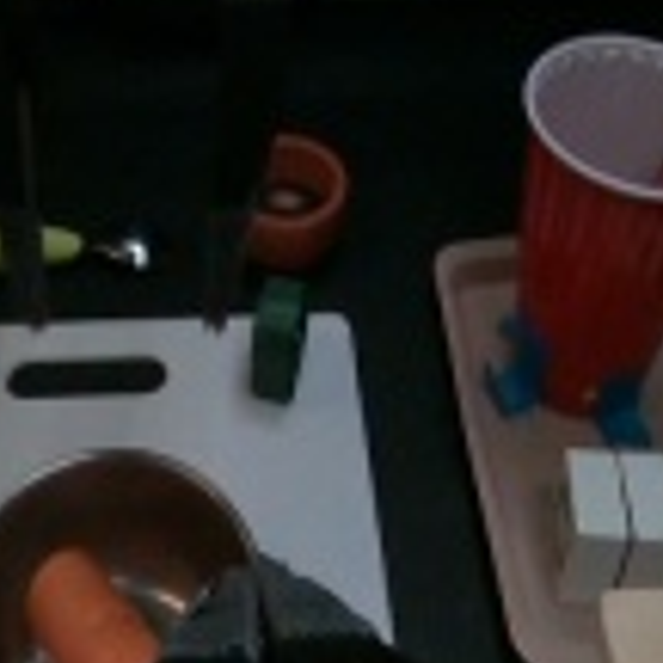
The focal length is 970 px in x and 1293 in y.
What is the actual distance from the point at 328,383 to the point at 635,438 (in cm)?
14.8

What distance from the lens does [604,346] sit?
1.511 ft

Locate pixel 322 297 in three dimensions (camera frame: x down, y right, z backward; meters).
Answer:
(-0.013, -0.006, -0.535)

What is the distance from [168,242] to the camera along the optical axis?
55.1 cm

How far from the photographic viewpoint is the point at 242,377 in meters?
0.490

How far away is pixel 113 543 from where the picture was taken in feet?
1.288

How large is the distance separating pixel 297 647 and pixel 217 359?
0.390 m

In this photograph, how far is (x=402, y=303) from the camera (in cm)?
53.6

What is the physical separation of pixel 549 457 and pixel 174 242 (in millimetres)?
224

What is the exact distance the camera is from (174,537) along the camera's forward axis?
390mm

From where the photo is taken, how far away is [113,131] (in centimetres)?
61.6

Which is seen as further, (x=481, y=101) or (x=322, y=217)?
(x=481, y=101)

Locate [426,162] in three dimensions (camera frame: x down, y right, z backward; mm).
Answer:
(-77, 57, -621)

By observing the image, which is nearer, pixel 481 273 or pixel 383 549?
pixel 383 549

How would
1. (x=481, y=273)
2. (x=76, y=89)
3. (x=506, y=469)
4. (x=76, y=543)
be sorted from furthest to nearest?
(x=76, y=89)
(x=481, y=273)
(x=506, y=469)
(x=76, y=543)

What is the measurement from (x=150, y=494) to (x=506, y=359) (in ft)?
0.676

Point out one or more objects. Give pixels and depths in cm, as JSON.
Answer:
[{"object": "red cup", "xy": [635, 205], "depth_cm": 41.3}, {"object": "pinkish tray", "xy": [537, 543], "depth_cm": 44.0}, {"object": "bowl", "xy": [174, 524], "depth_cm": 38.9}]

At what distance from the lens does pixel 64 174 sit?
583mm
